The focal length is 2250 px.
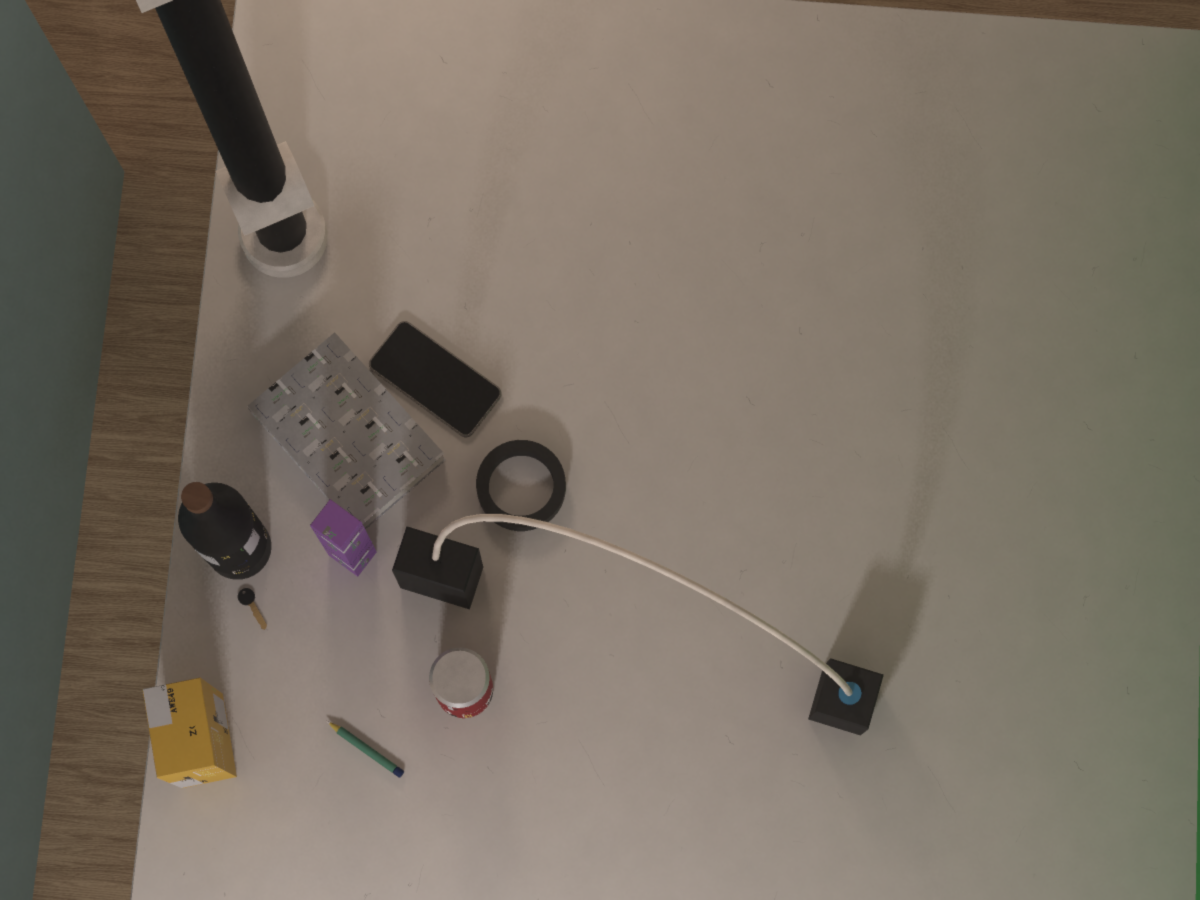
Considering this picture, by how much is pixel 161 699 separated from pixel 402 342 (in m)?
0.52

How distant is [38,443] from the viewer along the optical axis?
3201mm

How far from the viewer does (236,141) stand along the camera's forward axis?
233.2cm

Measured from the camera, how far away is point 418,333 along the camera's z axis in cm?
265.0

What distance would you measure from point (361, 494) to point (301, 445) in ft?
0.30

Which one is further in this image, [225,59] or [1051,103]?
[1051,103]

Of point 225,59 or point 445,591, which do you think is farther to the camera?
point 445,591

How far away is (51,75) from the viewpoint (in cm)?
312.2

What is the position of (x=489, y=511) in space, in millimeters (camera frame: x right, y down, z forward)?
(-127, 71, 2589)

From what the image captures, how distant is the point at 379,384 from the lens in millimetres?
2610

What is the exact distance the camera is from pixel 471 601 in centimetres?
257.7

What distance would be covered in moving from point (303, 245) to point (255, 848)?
0.70m

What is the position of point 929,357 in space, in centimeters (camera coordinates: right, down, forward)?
(39.0, -10.9, 265.9)

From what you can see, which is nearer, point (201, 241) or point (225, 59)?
point (225, 59)

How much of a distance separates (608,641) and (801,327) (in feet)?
1.44

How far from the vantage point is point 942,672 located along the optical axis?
2578 mm

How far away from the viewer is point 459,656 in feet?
8.05
